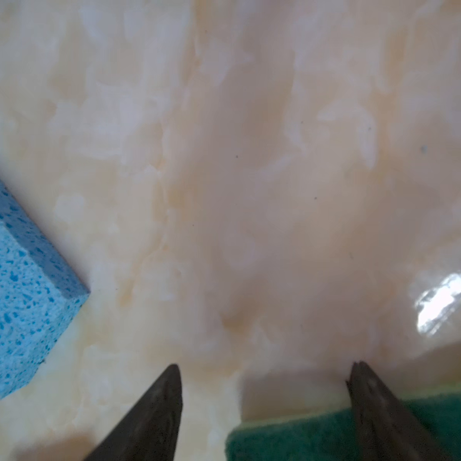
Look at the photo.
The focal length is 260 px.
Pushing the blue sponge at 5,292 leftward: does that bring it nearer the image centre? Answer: no
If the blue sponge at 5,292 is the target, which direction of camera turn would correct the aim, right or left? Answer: left
